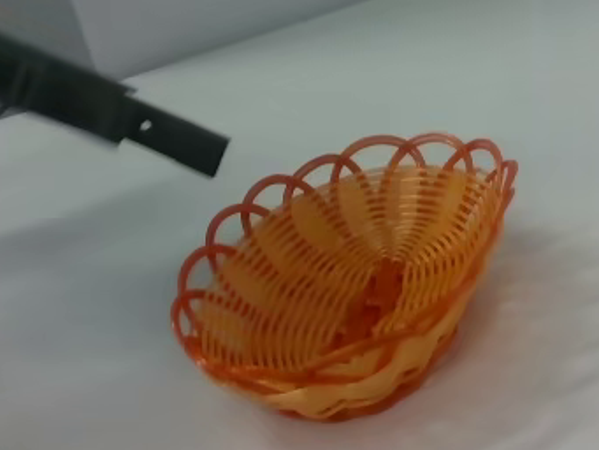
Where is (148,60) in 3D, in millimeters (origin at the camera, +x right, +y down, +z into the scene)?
(-124, -135, 870)

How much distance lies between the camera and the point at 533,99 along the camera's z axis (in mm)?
609

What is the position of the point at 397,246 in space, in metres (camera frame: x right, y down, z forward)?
(0.041, 0.009, 0.441)

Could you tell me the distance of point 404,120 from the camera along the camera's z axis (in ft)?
2.05

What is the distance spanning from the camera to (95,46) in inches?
33.74

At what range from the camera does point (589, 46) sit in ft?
2.18

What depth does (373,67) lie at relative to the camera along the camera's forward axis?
729 mm

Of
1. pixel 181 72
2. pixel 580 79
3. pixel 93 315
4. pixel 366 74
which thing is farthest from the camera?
pixel 181 72

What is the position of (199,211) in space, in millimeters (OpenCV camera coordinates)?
(-54, -7, 576)

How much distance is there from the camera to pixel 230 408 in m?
0.40

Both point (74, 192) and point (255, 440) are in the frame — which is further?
point (74, 192)

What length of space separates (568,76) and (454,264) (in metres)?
0.25

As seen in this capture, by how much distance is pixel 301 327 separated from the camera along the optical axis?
405 mm

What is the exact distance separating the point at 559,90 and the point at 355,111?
0.13m

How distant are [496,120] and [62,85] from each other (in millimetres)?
285

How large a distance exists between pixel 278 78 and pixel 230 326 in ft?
1.26

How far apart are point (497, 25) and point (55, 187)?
0.33 metres

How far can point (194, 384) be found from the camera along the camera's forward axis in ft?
1.39

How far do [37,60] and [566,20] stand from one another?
44.5cm

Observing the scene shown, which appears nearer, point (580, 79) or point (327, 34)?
point (580, 79)

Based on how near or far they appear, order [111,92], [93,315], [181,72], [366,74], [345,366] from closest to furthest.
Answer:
[345,366]
[111,92]
[93,315]
[366,74]
[181,72]

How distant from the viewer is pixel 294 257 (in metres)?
0.43

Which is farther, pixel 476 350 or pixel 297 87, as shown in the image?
pixel 297 87
